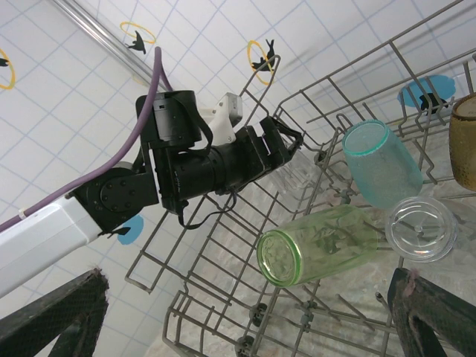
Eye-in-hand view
Prompt: how far ahead of the gripper tips is the green cup near (320, 245) along its axis
In metres, please. Use a full sentence.
Response: The along-axis distance from the fingertips to the green cup near (320, 245) works out to 0.174 meters.

Prompt: quick check: the green cup near (320, 245) left or right of the tool tip
Use a full sentence.
Response: The green cup near (320, 245) lies to the gripper's right.

